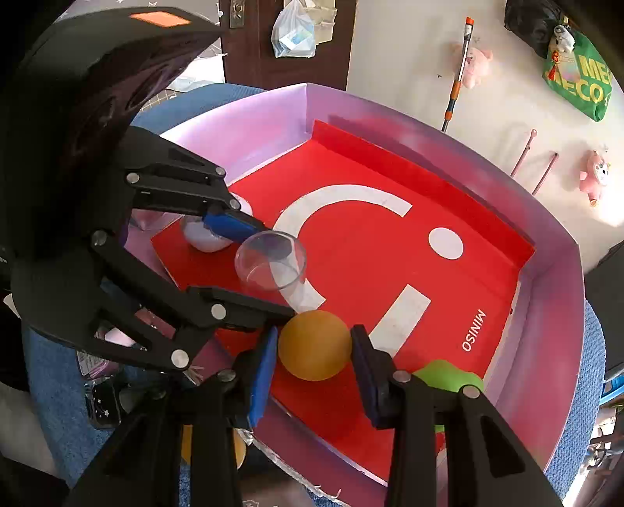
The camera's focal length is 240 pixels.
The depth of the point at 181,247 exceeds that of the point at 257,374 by 3.3 inches.
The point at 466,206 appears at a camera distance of 6.7 inches.
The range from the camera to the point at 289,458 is 3.9 inches.
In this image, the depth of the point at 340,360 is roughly 4.1 inches.
